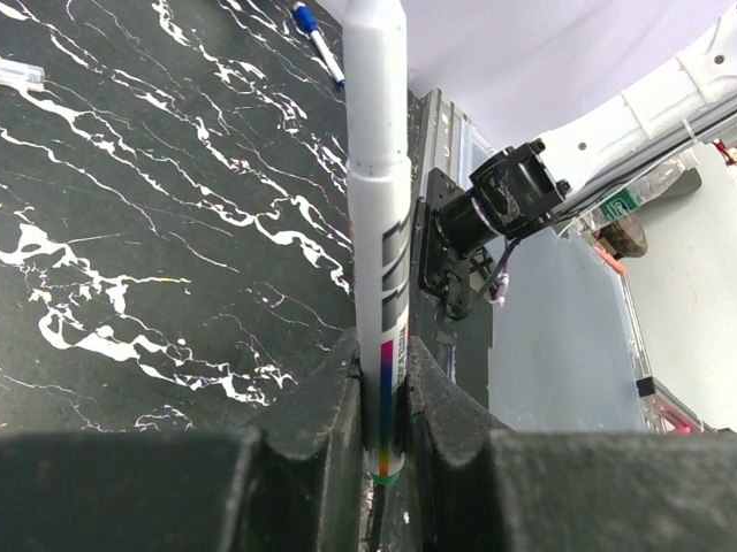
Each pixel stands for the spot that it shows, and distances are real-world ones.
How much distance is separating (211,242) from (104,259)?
7.5 centimetres

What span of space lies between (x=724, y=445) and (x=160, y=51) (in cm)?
46.8

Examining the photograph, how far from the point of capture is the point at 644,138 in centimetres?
43.1

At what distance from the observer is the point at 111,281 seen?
0.299 m

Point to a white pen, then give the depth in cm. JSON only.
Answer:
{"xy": [377, 230], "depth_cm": 7.8}

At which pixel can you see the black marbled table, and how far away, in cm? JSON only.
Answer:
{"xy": [85, 230], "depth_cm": 30.3}

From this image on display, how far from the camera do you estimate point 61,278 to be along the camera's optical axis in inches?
11.08

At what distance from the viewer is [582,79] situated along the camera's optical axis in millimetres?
711

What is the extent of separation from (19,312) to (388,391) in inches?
9.43

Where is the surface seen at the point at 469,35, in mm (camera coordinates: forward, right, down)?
(683, 140, -334)

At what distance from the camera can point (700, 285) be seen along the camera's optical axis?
7.878 feet

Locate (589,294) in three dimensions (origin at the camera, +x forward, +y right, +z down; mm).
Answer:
(821, 373, 32)

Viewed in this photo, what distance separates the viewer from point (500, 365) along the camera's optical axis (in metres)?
0.541

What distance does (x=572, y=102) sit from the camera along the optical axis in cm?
74.1

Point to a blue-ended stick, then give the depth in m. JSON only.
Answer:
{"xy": [316, 29], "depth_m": 0.582}

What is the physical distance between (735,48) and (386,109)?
45.7 cm

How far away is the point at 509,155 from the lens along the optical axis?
0.477m

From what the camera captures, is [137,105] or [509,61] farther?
[509,61]

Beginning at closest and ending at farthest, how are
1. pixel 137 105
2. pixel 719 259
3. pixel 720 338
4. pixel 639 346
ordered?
pixel 137 105 → pixel 639 346 → pixel 720 338 → pixel 719 259
